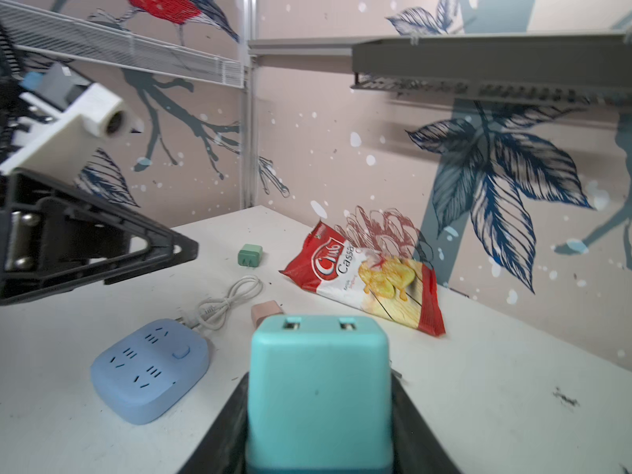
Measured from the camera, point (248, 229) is 696 mm away.
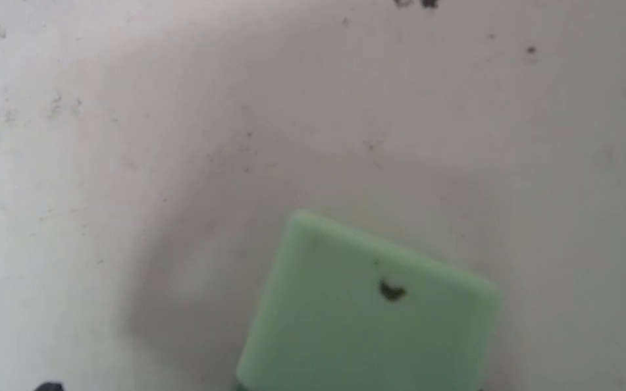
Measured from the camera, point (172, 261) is 112 mm away.
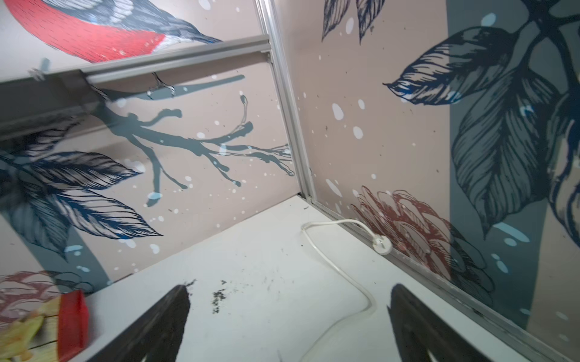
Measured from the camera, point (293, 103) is 572 mm away.
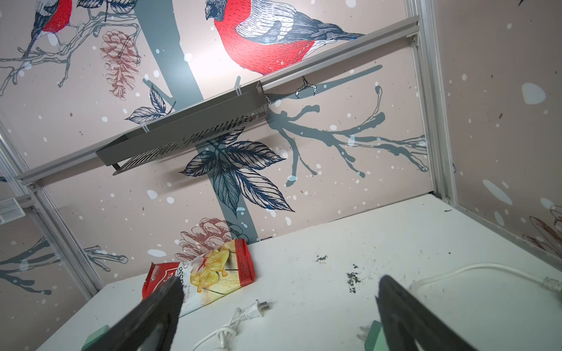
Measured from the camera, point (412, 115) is 541 mm away.
